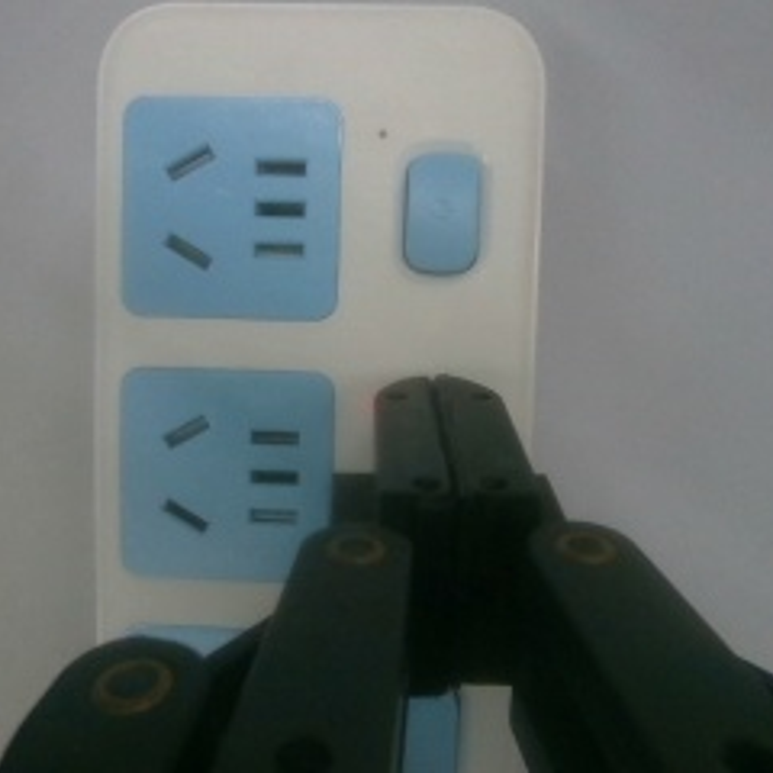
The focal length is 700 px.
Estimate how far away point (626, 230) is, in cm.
13.5
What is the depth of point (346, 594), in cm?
6.5
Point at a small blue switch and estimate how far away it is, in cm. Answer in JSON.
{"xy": [442, 185], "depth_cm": 10.7}
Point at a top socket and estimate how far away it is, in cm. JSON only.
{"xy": [230, 233], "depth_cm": 10.9}
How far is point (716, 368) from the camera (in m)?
0.137
